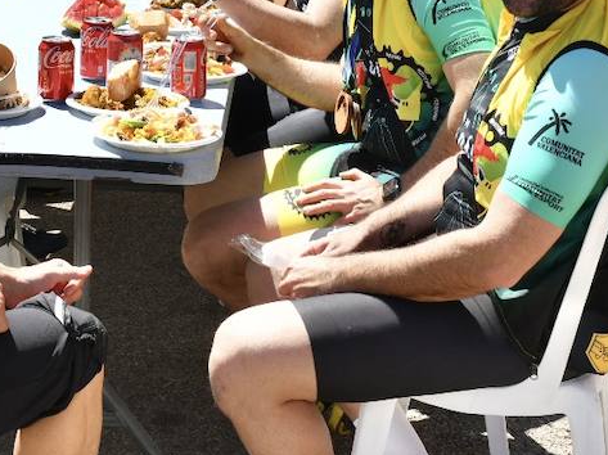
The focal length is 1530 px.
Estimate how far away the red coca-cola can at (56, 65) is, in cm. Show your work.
Edges: (58, 35), (55, 103)
Real size: about 16.1 cm
Size in the image = sqrt((58 - 55)^2 + (103 - 35)^2) = 68 px
Distance from the camera = focal length * real size / size in the image = 1530 * 16.1 / 68 = 362.3 cm
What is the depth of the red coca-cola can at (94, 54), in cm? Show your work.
Edges: (98, 16), (90, 83)
Real size: about 16.9 cm
Size in the image = sqrt((98 - 90)^2 + (83 - 16)^2) = 67 px
Distance from the camera = focal length * real size / size in the image = 1530 * 16.9 / 67 = 385.9 cm
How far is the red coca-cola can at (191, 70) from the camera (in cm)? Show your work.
Edges: (195, 30), (192, 101)
Real size: about 17.5 cm
Size in the image = sqrt((195 - 192)^2 + (101 - 30)^2) = 71 px
Distance from the camera = focal length * real size / size in the image = 1530 * 17.5 / 71 = 377.1 cm
